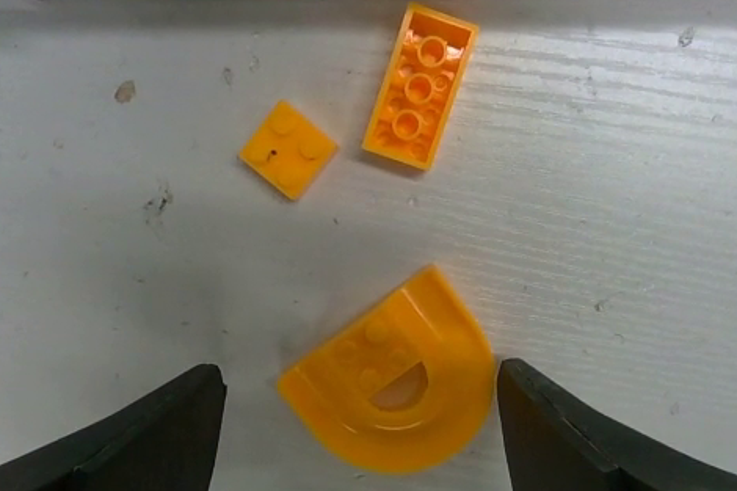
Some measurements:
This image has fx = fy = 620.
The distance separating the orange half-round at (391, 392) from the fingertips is 11 millimeters.
